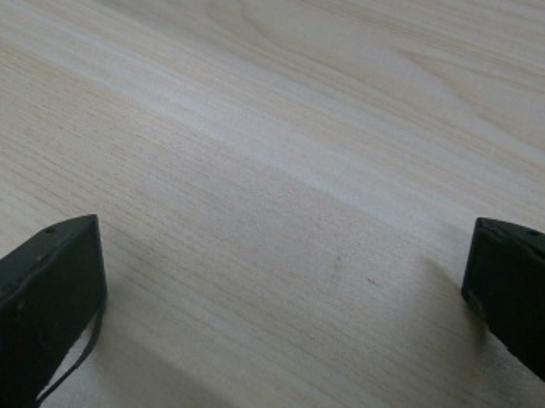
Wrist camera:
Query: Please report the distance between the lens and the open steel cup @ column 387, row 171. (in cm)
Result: No open steel cup in view, so I can't say.
Query: Find the bare table. Give the pixel, then the depth in cm.
Result: column 298, row 145, 11.9 centimetres
